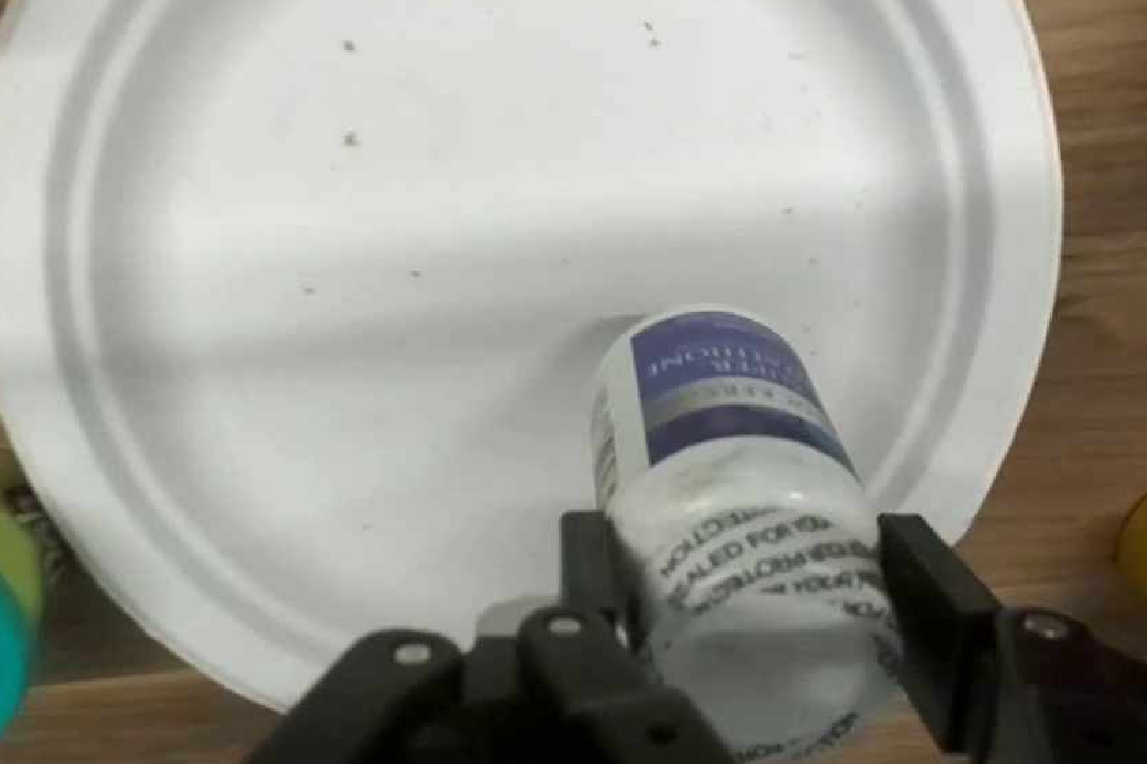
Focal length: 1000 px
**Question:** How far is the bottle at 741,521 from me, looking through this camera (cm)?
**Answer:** 14.3 cm

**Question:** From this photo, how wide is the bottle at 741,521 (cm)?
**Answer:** 3.8 cm

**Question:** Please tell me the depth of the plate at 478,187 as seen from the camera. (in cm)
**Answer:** 21.1 cm

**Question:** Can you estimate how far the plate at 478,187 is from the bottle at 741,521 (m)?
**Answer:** 0.104 m

